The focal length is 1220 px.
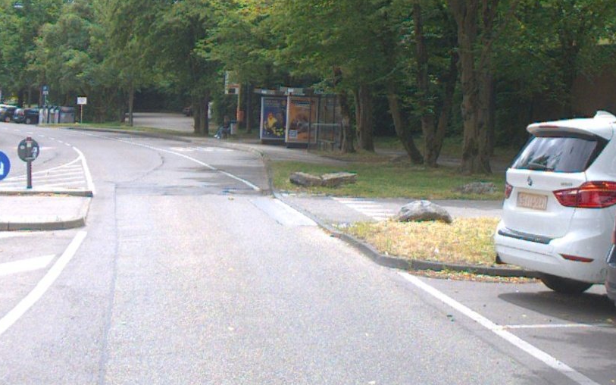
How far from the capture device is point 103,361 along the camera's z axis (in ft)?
26.2

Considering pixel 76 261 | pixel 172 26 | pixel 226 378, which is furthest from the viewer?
pixel 172 26

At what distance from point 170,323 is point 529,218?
3.58 meters

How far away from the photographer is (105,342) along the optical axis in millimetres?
8554

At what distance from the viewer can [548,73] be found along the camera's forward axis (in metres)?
41.1

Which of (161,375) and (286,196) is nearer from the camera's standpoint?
(161,375)

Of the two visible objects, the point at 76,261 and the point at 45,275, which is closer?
the point at 45,275

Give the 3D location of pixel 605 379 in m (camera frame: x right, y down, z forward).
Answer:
(1.82, 1.09, 7.70)

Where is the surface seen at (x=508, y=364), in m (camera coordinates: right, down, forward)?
(1.28, 1.05, 8.02)

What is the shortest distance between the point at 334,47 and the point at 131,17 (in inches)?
1626

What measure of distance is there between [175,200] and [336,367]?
555 inches

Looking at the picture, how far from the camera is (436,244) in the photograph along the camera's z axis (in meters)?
13.5

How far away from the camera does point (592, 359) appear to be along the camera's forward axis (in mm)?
8304

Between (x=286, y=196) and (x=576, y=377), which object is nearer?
(x=576, y=377)

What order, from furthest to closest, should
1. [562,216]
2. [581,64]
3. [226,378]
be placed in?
[581,64] > [562,216] > [226,378]

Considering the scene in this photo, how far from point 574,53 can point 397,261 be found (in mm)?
29953

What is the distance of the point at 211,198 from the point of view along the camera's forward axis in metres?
22.3

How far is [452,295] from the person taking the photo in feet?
36.2

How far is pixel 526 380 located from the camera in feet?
24.8

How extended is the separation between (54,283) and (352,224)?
23.9 ft

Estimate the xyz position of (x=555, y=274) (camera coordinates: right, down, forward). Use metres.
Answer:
(2.31, 0.73, 11.72)

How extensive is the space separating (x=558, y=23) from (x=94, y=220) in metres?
24.3

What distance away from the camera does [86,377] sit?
731 centimetres
